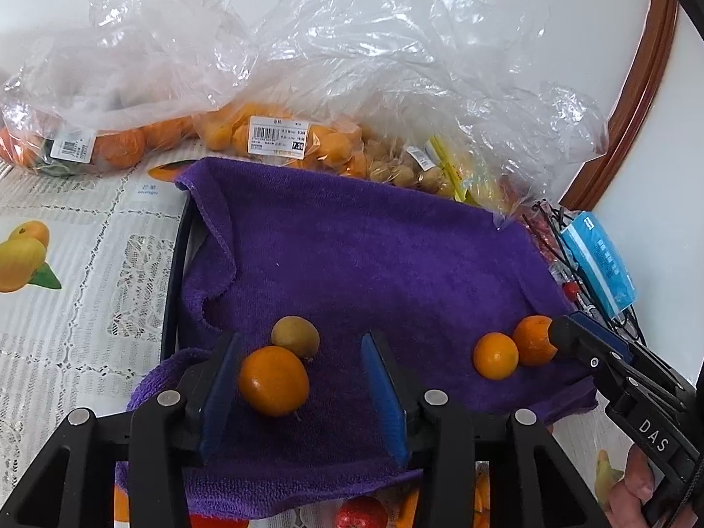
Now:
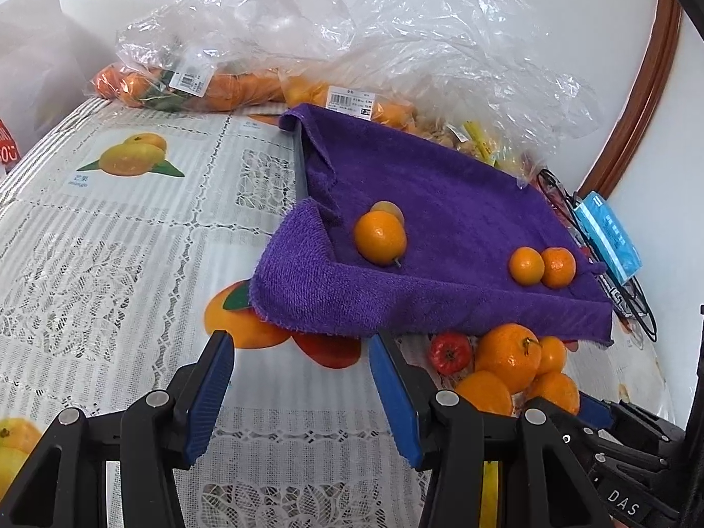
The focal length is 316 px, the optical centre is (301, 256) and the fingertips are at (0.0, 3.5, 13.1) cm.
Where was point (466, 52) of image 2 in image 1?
[422, 72]
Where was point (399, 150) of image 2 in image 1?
[336, 201]
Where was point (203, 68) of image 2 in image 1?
[86, 126]
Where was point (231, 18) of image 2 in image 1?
[112, 55]
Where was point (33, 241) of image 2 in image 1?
out of view
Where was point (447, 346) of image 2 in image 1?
[352, 522]
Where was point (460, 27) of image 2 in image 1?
[408, 35]
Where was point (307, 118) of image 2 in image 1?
[202, 184]
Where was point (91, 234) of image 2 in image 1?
out of view
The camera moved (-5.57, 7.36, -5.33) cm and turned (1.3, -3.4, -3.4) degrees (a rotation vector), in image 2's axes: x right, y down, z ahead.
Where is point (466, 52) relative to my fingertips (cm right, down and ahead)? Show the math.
Same point in image 1: (422, 72)
Lens distortion: too large to triangulate
Depth: about 18.5 cm
Right of the camera: about 13.0 cm
Down from the camera: about -16.2 cm
From the fingertips = (right, down, depth) - fingertips = (13.0, -16.2, 18.5) - (0.0, 3.5, 13.1) = (13.0, -19.7, 5.4) cm
Between the fingers? no
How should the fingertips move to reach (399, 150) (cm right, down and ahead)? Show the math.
Same point in image 1: (336, 201)
Lens distortion: too large to triangulate
Depth: about 30.3 cm
Right of the camera: about 10.1 cm
Down from the camera: about -11.1 cm
From the fingertips = (right, down, depth) - fingertips = (10.1, -11.1, 30.3) - (0.0, 3.5, 13.1) = (10.1, -14.6, 17.2) cm
Between the fingers? no
